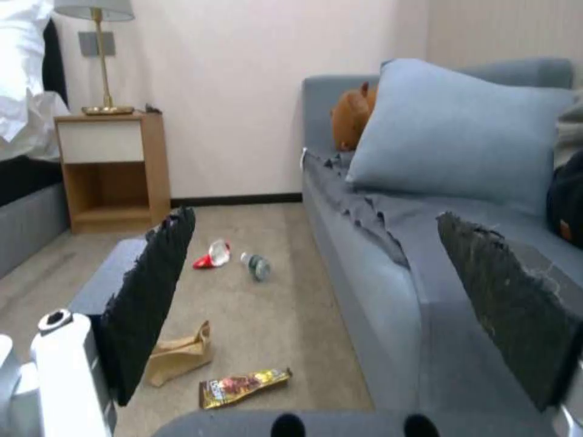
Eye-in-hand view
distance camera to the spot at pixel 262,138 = 6 feet
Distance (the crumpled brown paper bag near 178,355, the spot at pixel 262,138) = 4 feet
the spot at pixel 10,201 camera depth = 4 feet
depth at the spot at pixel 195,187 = 6 feet
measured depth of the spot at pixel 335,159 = 3 feet
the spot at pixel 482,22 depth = 4 feet
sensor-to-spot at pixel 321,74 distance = 6 feet
